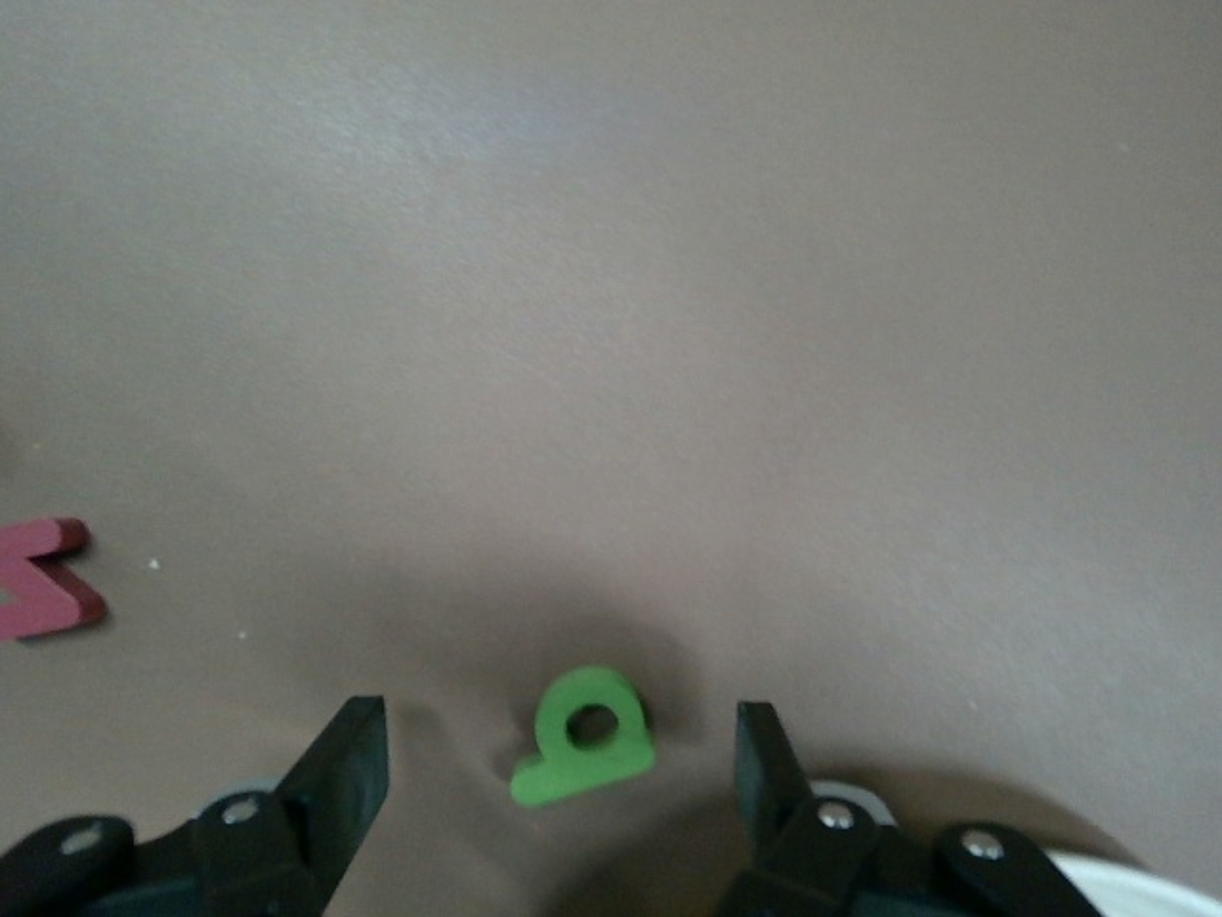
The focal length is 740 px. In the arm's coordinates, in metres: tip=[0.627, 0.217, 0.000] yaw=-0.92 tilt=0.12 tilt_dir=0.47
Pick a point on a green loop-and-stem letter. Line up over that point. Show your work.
Green loop-and-stem letter: at (589, 736)
Going straight down, the gripper lands at: (567, 730)
Offset right in the picture ≈ 0.005 m
Offset up in the picture ≈ -0.003 m
Picture right, in the arm's axes = (cos(yaw), sin(yaw)) = (cos(-0.92), sin(-0.92)) = (0.606, -0.796)
Picture up, in the arm's axes = (-sin(yaw), cos(yaw)) = (0.796, 0.606)
Move = offset right × picture right + offset up × picture up = 0.005 × (0.606, -0.796) + (-0.003) × (0.796, 0.606) = (0.001, -0.006) m
New position = tip + move = (0.627, 0.217) + (0.001, -0.006) = (0.628, 0.211) m
Length of the move = √(0.001² + (-0.006)²) = 0.006 m
Lined up before the move (within 0.02 m)? 0.006 < 0.02, so yes
